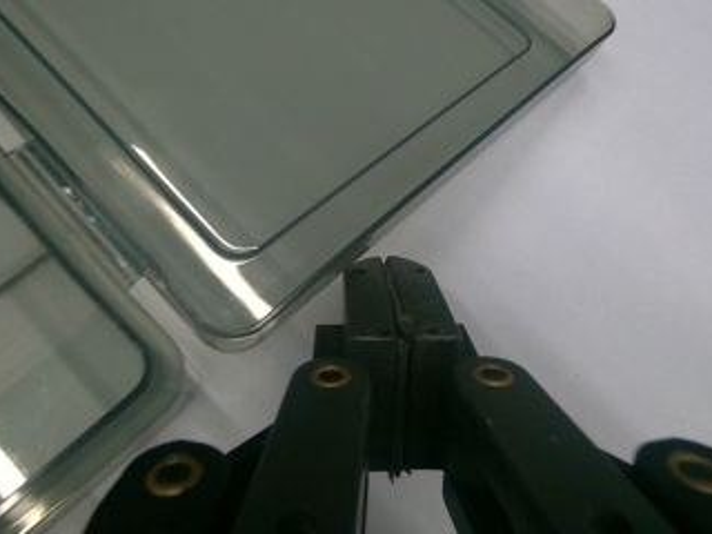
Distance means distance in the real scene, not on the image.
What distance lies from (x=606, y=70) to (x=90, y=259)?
0.154 meters

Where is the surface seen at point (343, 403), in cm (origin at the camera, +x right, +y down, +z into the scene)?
(-0.2, 1.8, 6.5)

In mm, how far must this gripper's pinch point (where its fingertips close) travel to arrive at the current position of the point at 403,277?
20

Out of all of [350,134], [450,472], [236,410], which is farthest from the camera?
[350,134]

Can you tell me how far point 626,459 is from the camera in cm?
11.2

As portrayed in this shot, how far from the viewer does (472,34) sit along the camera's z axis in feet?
0.478

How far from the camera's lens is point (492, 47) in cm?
14.5

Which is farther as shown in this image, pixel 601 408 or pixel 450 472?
pixel 601 408

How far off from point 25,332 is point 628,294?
0.471ft

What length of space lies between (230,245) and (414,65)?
76mm

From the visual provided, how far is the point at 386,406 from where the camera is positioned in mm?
79

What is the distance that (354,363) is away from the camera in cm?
7.4

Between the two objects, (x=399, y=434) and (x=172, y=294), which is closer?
(x=399, y=434)

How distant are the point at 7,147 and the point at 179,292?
0.188ft

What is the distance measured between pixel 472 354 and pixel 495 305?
4.2 cm

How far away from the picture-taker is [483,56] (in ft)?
0.470

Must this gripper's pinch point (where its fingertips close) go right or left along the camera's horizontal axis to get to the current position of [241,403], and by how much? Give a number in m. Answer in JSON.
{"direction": "left", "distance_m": 0.030}

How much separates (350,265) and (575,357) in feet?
0.203

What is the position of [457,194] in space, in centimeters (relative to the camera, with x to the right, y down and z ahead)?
(2.7, -1.9, 12.8)

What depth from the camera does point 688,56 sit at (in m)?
0.155

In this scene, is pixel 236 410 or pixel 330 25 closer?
pixel 236 410

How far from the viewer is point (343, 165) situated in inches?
4.89

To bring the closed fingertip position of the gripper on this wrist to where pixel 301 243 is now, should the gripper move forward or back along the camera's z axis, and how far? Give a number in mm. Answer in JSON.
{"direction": "back", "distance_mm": 20}

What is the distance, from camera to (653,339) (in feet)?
0.401

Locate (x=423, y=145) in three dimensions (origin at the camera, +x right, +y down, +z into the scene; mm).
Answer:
(18, -32, 130)

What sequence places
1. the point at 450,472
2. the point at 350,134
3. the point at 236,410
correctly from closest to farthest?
the point at 450,472 < the point at 236,410 < the point at 350,134

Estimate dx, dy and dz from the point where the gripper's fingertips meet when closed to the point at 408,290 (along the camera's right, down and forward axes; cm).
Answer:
(0.4, -0.2, -2.3)
